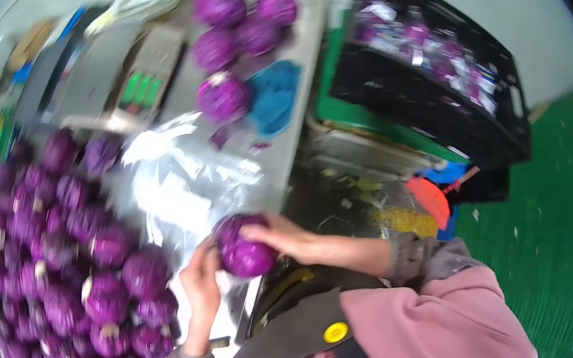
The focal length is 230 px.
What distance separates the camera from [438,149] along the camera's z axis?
69.7 cm

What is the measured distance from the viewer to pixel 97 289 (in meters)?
0.293

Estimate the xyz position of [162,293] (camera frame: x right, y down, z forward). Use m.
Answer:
(-0.256, 0.237, 0.393)

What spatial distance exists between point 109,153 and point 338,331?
59.1 cm

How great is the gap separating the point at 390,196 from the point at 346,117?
2.561 ft

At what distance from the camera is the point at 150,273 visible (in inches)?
14.39

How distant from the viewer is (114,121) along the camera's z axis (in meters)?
0.441

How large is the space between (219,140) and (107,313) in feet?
1.457

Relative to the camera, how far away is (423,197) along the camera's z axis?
1.195 meters

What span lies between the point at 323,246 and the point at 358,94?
0.408 metres

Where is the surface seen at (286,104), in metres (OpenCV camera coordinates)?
(0.001, -0.168, 0.508)

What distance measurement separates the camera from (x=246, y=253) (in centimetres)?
31.2

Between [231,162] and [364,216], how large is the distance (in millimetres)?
937

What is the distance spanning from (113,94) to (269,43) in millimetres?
399

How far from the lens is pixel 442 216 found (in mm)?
1175

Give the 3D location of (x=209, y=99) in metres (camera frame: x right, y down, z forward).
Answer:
(-0.149, -0.161, 0.429)

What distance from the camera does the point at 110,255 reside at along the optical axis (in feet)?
1.195

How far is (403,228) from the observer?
1.248 m
